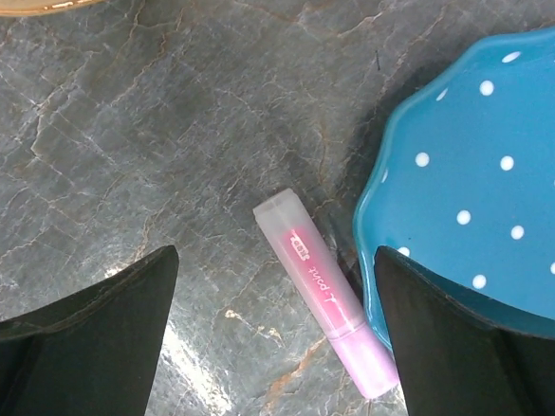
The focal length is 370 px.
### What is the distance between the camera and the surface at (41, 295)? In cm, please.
18.1 cm

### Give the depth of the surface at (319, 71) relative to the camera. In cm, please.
18.2 cm

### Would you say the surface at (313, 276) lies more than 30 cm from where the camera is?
No

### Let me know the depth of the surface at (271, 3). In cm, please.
17.5 cm

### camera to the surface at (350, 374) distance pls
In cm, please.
19.1 cm

